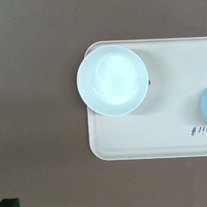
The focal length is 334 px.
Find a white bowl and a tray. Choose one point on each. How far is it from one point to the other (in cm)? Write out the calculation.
White bowl: pixel (112, 81), depth ~ 59.1 cm
Tray: pixel (165, 143), depth ~ 61.9 cm
Offset in the image plane ~ 15.0 cm
Depth offset = 61.9 - 59.1 = 2.8 cm
Straight-line distance = sqrt(offset in the image plane**2 + depth offset**2) = sqrt(15.0**2 + 2.8**2) = 15.3 cm
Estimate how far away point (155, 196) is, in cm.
63.0
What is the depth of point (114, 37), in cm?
60.0
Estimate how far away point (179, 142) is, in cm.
61.9
